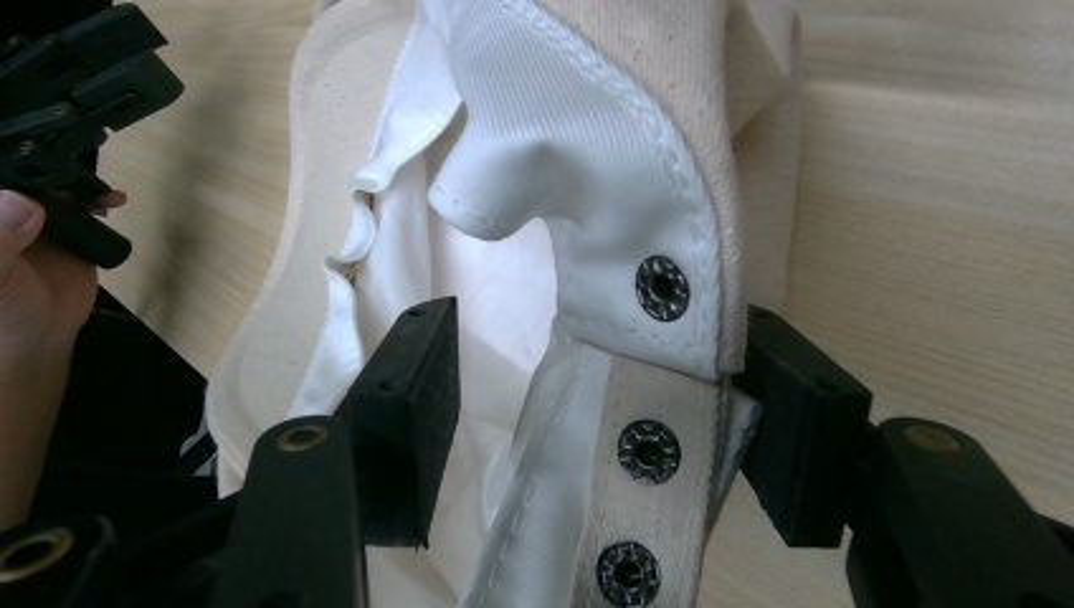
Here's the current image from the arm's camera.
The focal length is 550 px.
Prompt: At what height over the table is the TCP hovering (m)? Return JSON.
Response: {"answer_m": 0.069}

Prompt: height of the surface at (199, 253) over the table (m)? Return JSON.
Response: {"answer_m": 0.000}

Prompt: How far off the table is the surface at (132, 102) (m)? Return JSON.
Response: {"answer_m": 0.061}

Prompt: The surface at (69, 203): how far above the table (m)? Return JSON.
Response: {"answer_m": 0.066}

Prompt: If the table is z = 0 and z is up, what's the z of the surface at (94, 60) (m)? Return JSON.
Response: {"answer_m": 0.062}

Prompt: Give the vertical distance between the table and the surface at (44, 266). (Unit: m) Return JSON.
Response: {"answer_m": 0.073}

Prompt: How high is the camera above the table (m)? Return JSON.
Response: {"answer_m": 0.166}

